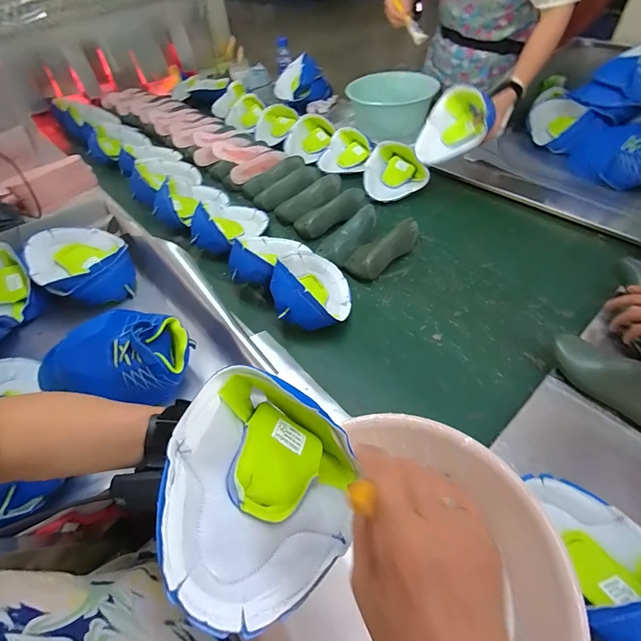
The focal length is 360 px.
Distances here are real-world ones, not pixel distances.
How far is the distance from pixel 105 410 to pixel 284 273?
0.410 metres

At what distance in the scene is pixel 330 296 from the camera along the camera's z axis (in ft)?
2.614

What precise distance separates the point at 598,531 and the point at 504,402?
203 millimetres

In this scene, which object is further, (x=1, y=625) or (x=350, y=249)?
(x=350, y=249)

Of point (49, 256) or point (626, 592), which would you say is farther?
point (49, 256)

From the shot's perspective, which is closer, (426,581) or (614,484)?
(426,581)

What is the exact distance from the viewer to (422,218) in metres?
0.984

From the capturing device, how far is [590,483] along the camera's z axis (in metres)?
0.497

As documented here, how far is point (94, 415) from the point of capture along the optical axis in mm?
358

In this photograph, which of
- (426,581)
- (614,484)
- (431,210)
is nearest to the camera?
(426,581)

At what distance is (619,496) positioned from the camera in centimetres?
48.3

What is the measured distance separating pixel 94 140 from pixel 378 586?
1.613 m

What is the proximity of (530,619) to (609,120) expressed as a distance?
1261 millimetres

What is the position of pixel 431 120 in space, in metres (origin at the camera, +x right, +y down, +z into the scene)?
(0.300, -0.542, 0.981)

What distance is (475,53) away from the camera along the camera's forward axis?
1164 mm

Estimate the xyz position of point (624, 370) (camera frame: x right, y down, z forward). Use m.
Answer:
(0.457, 0.074, 0.544)

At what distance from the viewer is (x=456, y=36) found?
118.6 cm

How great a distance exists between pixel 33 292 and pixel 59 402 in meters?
0.546

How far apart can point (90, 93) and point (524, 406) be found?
224.5 cm

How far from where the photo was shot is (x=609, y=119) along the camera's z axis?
3.389 feet

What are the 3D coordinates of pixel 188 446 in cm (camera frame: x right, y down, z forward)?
(-10.4, 9.9, 28.4)

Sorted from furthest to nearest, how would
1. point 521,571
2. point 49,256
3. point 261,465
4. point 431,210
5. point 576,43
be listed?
point 576,43
point 431,210
point 49,256
point 521,571
point 261,465

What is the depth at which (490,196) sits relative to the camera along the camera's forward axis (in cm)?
105.5
